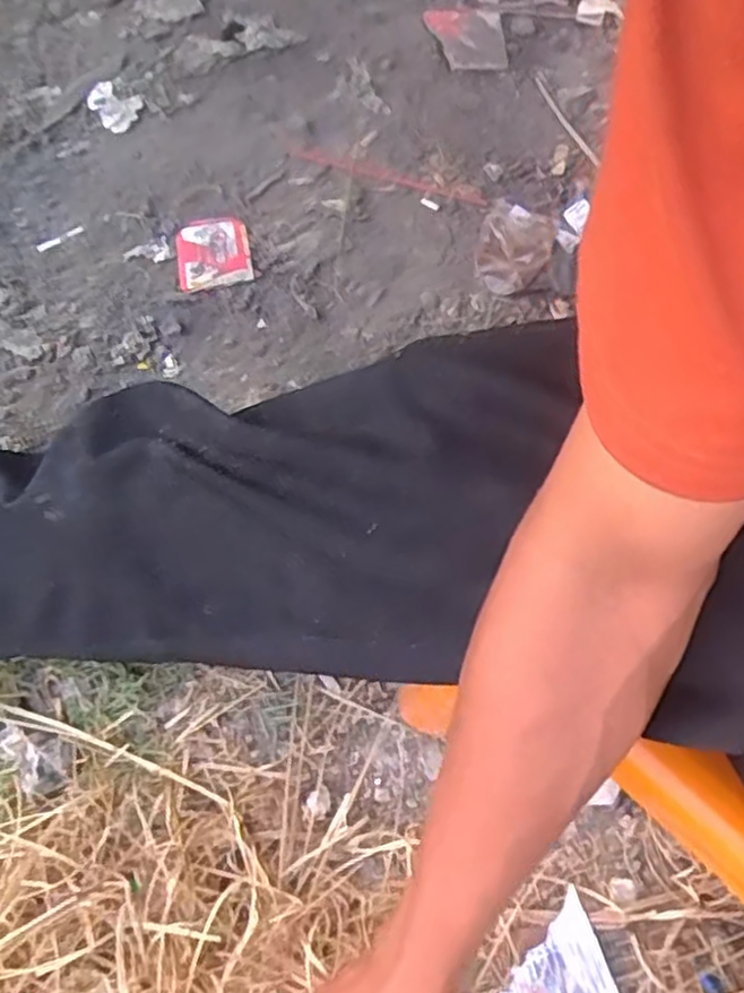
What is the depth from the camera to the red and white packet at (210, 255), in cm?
83.2
